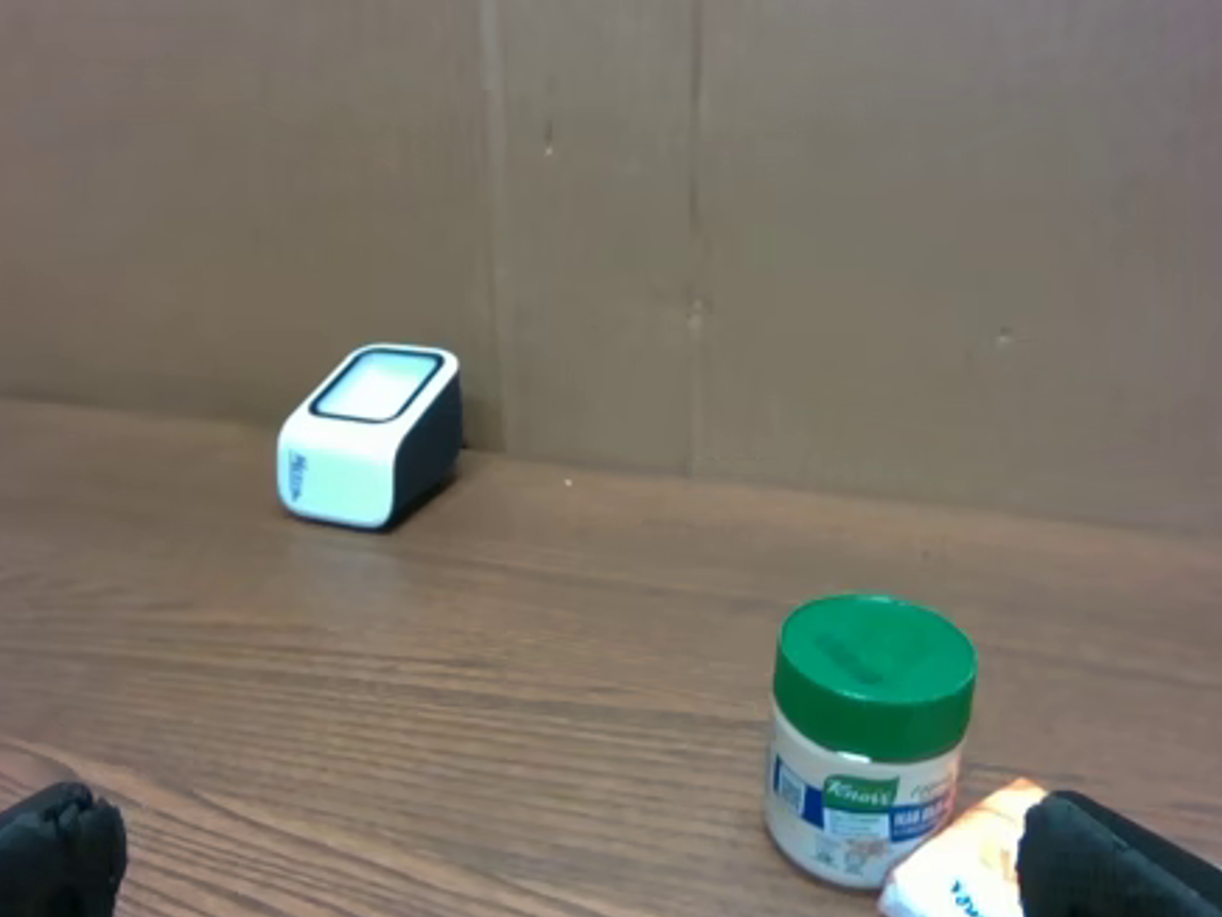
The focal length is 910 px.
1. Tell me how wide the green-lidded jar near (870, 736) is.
Roughly 59 mm
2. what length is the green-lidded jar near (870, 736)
Roughly 102 mm
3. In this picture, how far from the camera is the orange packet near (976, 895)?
Roughly 281 mm
